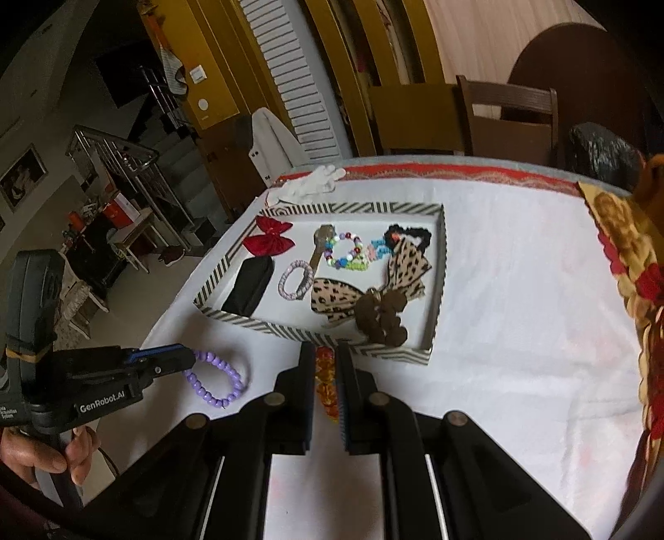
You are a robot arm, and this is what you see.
distance camera to the point at 469,139 (cm)	65.1
depth at the point at 126,280 (cm)	240.9
nearer the camera, the point at 143,351 or the point at 474,383	point at 143,351
depth of the point at 138,339 (cm)	161.6
the point at 493,180 camera depth (cm)	38.1
depth of the point at 413,391 (cm)	21.6
real distance the point at 413,391 to the point at 138,339 (cm)	211.1
